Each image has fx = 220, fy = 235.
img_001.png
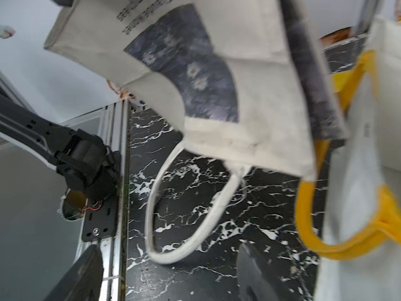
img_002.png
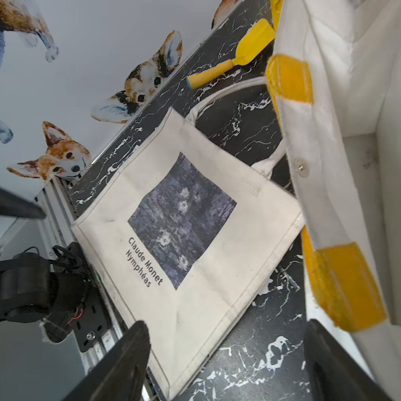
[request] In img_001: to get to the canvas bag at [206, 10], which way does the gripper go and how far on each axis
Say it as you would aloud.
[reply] Right: three centimetres, up: eight centimetres, forward: eighteen centimetres.
